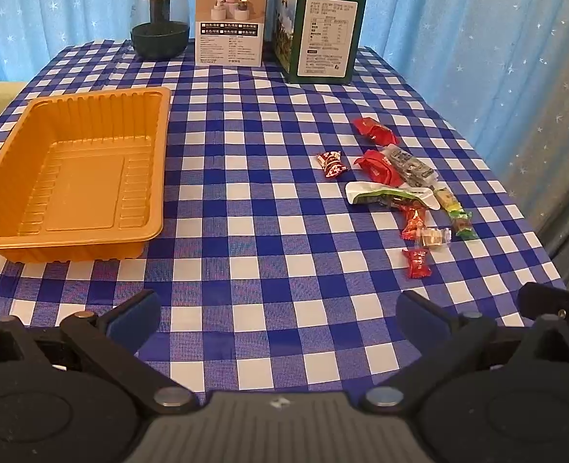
Along the camera's viewing axis, the orange plastic tray at (66, 170) is 16 inches out.
The spot at (366, 221) lies at roughly 16 inches from the camera.
The range from the camera to the spot at (250, 250) is 15 inches.
From the viewpoint of this photo, the spot at (145, 266) is 13 inches away.
